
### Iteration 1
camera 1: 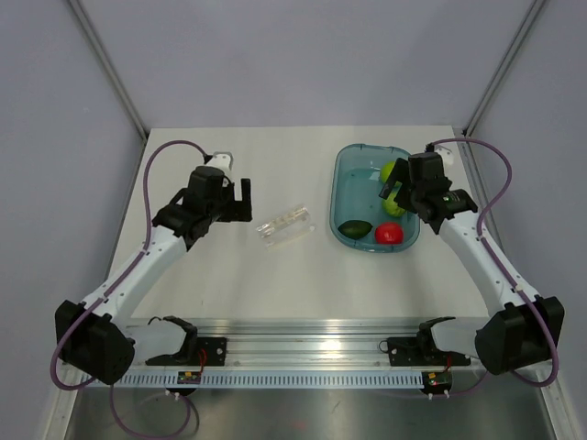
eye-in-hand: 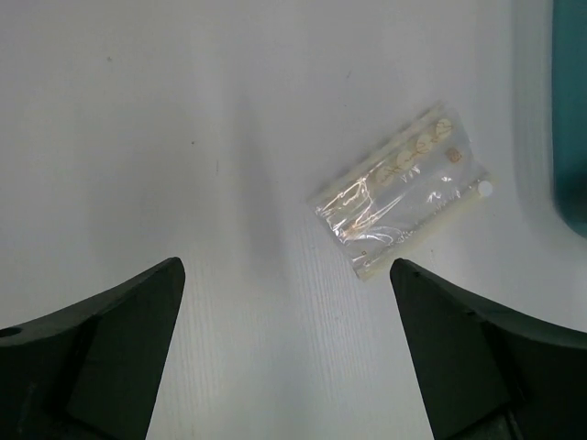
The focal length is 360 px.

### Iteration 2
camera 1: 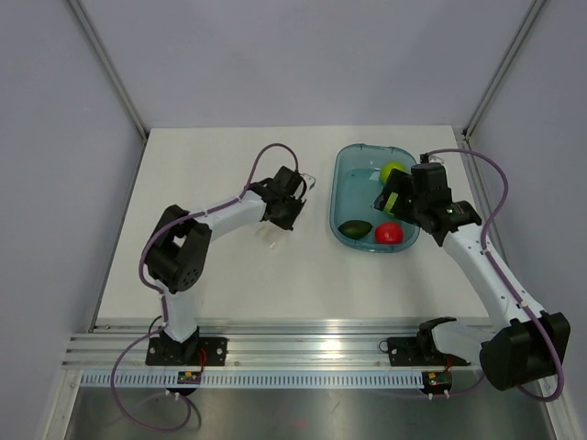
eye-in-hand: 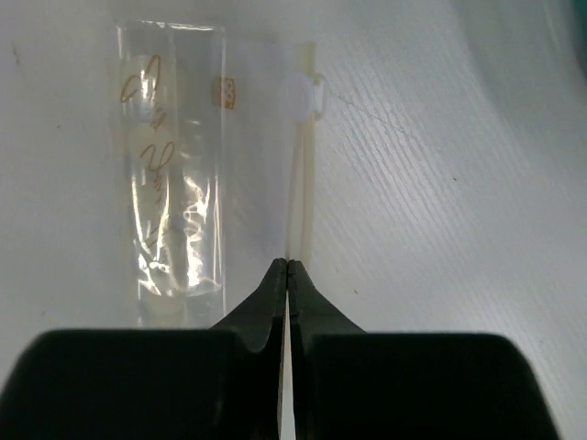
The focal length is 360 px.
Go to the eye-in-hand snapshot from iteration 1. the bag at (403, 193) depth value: 0.34 m
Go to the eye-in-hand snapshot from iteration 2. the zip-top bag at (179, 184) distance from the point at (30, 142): 0.07 m
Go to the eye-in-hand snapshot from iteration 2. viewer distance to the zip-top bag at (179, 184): 0.17 m
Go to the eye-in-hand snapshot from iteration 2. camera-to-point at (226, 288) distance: 0.19 m
